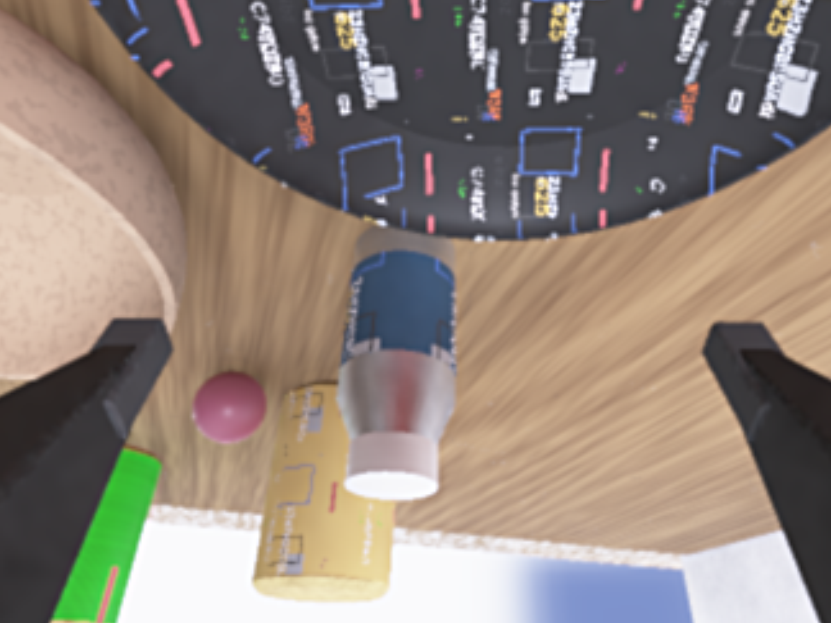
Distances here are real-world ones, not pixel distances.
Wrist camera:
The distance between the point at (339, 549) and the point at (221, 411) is 0.094 meters.
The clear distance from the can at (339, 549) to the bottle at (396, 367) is 0.105 meters.
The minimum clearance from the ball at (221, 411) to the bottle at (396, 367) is 0.115 meters.
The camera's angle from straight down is 58°.
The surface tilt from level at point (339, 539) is 90°.
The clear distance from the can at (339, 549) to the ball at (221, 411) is 0.012 meters.
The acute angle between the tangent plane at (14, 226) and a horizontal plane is 34°.
